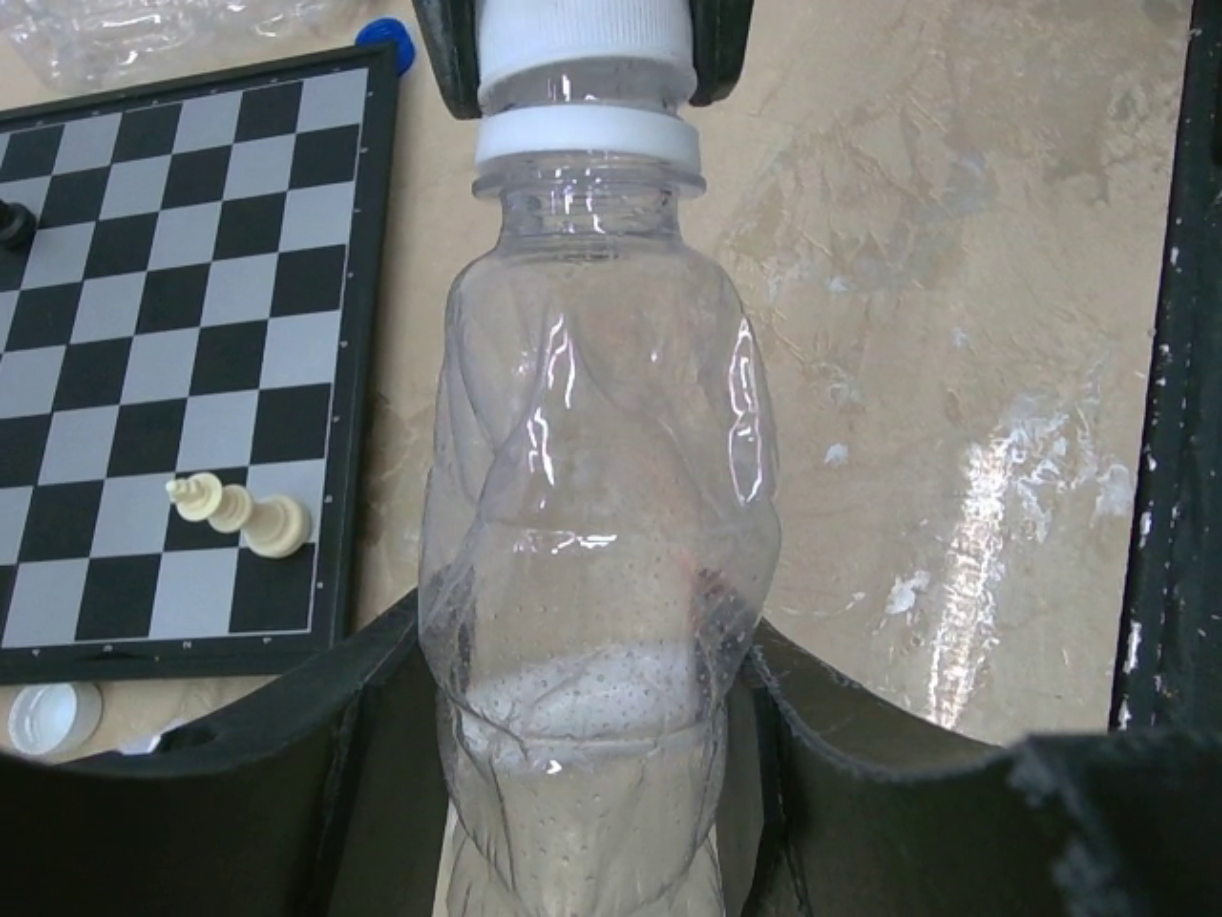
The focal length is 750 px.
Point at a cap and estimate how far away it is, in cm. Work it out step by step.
Pixel: (52, 717)
Endpoints: (53, 684), (56, 753)
Apparent size = √((56 − 53)² + (753 − 684)²) = 69 px
Real size ≈ 2.7 cm
Distance = focal length × real size / apparent size = 750 × 2.7 / 69 = 29.3 cm
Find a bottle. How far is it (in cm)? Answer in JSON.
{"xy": [600, 545], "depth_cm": 8.7}
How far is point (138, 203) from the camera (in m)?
0.375
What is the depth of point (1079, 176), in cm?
31.4
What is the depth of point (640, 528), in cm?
8.8
